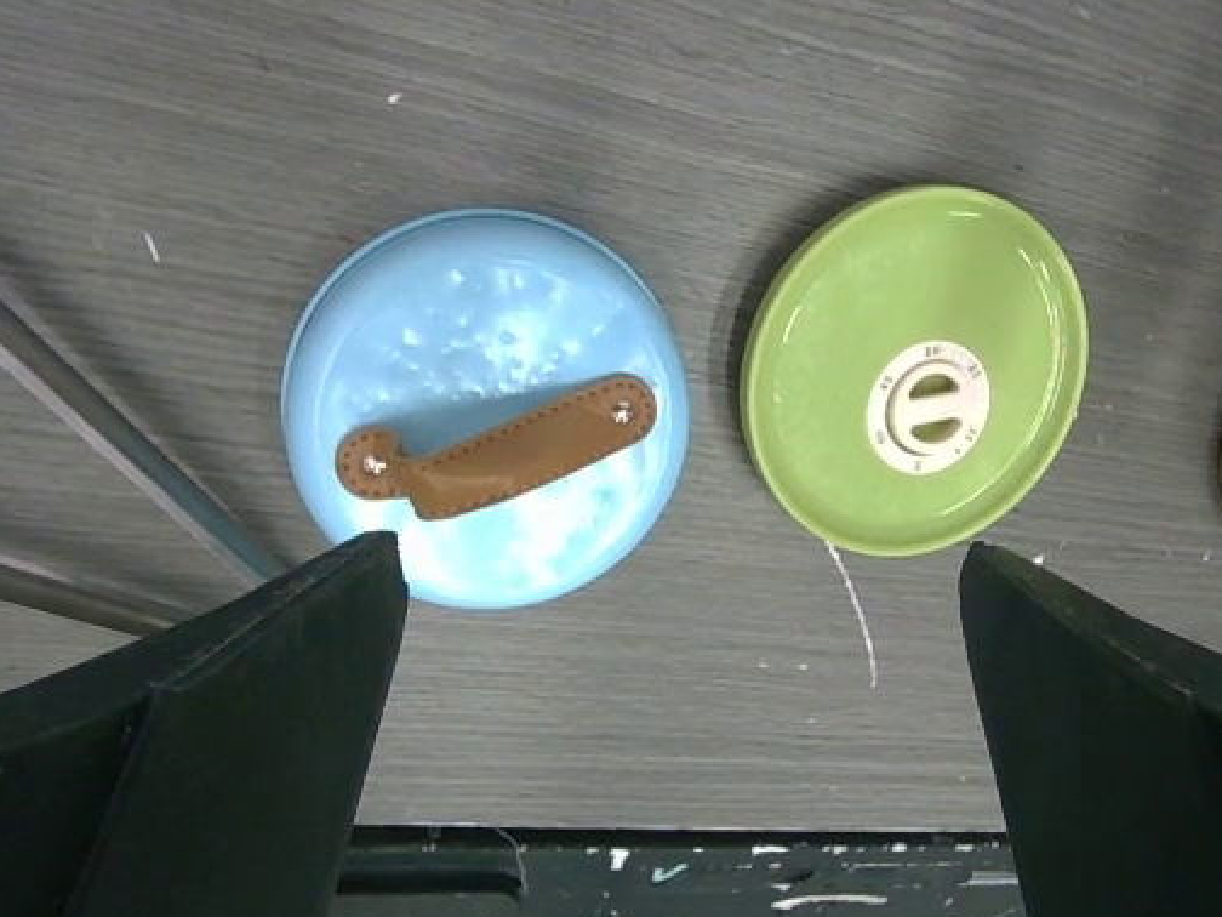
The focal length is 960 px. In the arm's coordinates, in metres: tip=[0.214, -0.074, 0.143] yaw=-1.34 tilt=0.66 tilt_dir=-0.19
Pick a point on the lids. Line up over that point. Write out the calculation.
Lids: pixel (486, 403)
Where the gripper would land: (562, 403)
Gap right in the picture ≈ -0.019 m
Gap up in the picture ≈ 0.000 m
Picture right, in the arm's axes = (cos(yaw), sin(yaw)) = (cos(-1.34), sin(-1.34)) = (0.229, -0.973)
Picture up, in the arm's axes = (-sin(yaw), cos(yaw)) = (0.973, 0.229)
Move = gap right × picture right + gap up × picture up = -0.019 × (0.229, -0.973) + 0.000 × (0.973, 0.229) = (-0.004, 0.018) m
New position = tip + move = (0.214, -0.074) + (-0.004, 0.018) = (0.210, -0.056) m
Distance to move = √((-0.004)² + 0.018²) = 0.018 m
Lined up already (within 0.02 m)? 0.018 < 0.02, so yes
